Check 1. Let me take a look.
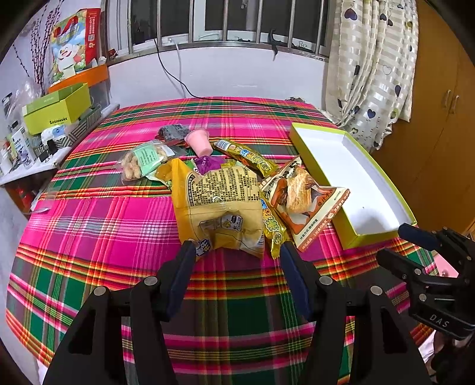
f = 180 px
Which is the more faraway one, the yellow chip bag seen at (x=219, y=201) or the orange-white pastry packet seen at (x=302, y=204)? The farther one is the orange-white pastry packet.
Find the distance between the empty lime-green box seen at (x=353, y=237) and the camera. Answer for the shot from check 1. Roughly 17.4 cm.
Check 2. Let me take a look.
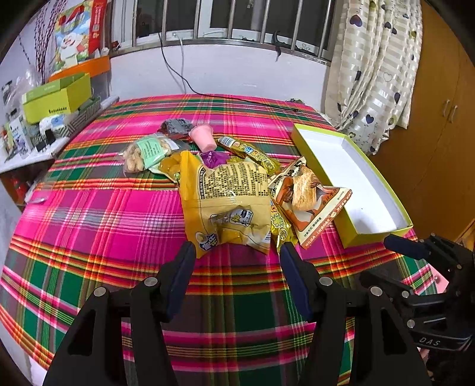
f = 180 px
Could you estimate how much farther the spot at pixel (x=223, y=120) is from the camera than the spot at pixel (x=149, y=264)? About 24.3 cm.
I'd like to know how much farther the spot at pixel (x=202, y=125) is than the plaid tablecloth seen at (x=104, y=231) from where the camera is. 11.1 cm behind.
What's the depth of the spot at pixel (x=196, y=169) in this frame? I'd estimate 15.7 cm.
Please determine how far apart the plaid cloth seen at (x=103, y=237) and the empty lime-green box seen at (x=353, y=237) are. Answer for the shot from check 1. I get 30.5 cm.
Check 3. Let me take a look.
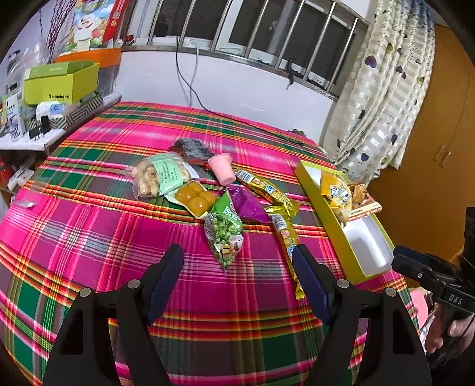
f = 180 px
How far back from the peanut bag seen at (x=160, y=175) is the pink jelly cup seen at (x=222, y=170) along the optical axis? Roughly 5.6 cm.
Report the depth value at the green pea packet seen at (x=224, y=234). About 18.4 cm.
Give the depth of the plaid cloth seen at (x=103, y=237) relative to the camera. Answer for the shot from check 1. Approximately 18.7 cm.
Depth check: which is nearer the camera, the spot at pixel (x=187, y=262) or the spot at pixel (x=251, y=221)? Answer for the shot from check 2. Going with the spot at pixel (x=187, y=262).
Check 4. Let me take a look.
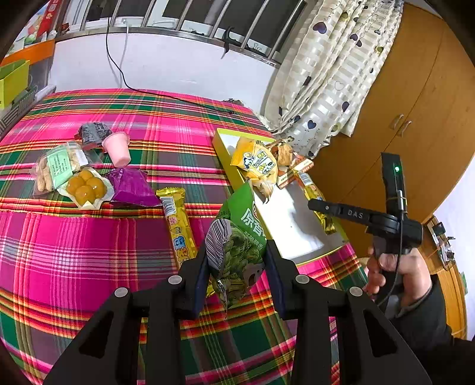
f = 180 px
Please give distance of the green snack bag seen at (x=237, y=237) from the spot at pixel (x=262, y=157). Around 21.0 cm.
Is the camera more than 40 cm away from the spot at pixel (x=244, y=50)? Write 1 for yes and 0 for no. 1
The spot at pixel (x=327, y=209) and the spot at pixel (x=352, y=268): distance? Estimated: 14.2 cm.
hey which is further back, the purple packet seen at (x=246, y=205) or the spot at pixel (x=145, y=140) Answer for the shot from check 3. The spot at pixel (x=145, y=140).
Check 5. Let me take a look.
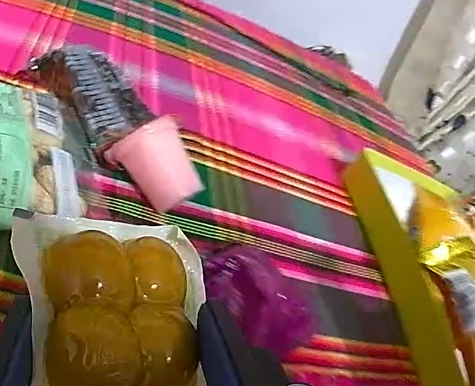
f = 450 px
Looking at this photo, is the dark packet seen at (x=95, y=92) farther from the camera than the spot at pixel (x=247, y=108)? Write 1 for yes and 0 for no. 0
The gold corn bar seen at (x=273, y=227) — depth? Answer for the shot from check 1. The depth is 18.8 cm.
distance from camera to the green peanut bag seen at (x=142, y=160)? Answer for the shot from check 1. About 25.0 cm from the camera.
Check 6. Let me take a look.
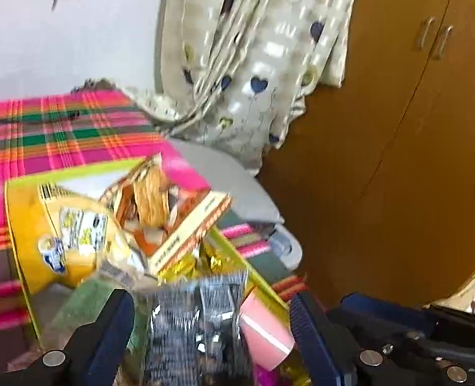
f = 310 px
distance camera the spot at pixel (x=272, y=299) 20.6 cm, roughly.
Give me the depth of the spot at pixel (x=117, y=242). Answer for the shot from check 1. I'd estimate 18.6 cm.
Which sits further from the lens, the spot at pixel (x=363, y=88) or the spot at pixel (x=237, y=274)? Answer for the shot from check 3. That would be the spot at pixel (x=363, y=88).
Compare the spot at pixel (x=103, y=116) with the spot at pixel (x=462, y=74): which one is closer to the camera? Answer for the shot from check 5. The spot at pixel (x=103, y=116) is closest.
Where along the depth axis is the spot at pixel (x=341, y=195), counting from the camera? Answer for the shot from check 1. Roughly 18.3 cm from the viewpoint.
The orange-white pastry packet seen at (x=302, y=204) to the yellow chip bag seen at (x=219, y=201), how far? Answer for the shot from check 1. Straight line: 9.4 cm.
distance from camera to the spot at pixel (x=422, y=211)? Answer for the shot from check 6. Looks like 73.4 cm.
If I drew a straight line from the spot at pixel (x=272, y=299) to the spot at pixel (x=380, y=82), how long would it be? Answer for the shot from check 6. The distance is about 77.4 cm.
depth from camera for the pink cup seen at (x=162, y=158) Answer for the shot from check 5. Depth: 22.7 cm.
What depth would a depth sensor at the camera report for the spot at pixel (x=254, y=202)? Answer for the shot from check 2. It's 15.5 cm away.
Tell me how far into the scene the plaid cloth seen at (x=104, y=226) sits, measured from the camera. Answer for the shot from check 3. I'd say 17.8 cm.
